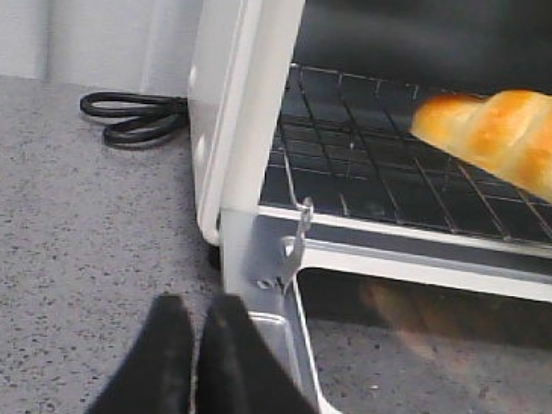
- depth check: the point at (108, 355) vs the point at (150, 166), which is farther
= point at (150, 166)
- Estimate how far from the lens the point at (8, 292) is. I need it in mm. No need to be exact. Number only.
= 343
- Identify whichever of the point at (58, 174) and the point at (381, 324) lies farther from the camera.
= point at (58, 174)
